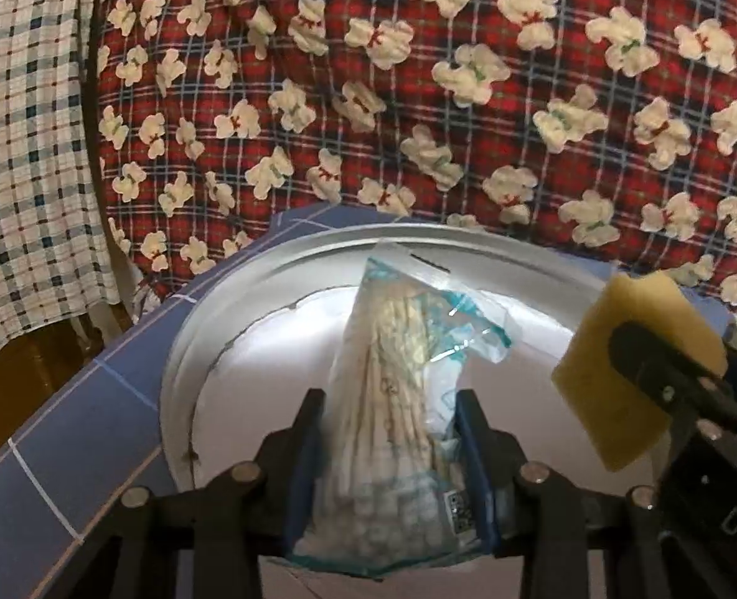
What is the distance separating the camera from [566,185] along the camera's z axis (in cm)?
35.4

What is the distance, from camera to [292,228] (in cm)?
41.6

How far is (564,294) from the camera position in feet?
0.817

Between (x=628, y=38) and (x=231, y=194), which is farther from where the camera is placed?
(x=231, y=194)

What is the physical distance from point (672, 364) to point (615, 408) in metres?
0.038

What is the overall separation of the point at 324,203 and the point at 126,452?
40.6 centimetres

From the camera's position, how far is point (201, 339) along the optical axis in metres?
0.188

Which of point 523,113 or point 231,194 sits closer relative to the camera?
point 523,113

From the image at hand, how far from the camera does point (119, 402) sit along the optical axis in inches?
7.63

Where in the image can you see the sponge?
[619, 370]

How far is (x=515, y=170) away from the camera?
370mm

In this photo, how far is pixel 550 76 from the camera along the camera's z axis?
0.295 m

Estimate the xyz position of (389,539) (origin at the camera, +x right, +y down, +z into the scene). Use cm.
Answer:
(0.4, 5.8, 7.9)

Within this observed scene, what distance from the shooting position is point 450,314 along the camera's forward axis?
131mm

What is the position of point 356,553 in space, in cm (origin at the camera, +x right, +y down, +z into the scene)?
(-0.4, 6.1, 7.7)

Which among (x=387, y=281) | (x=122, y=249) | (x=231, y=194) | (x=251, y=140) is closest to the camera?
(x=387, y=281)

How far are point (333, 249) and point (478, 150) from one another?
8.49 inches

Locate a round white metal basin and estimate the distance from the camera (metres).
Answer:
(214,327), 0.202 metres

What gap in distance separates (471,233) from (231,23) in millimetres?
455

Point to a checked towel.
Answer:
(4, 127)

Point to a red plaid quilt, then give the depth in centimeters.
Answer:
(464, 65), 32.5 centimeters
